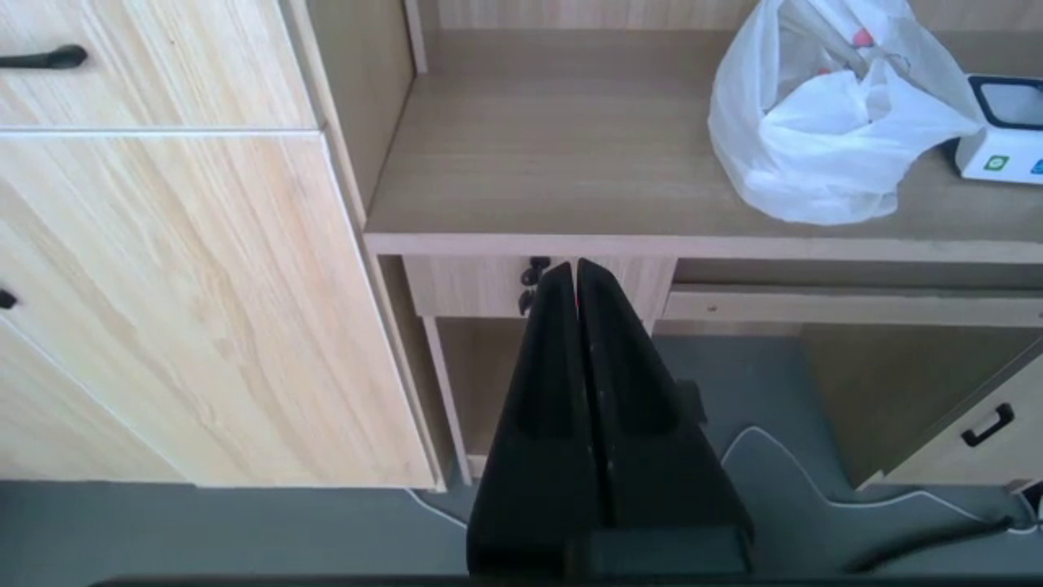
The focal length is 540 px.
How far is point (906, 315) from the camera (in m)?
0.595
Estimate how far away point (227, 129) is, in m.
0.407
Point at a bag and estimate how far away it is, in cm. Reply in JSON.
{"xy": [841, 88], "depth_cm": 45.1}
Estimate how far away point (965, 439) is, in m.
0.805
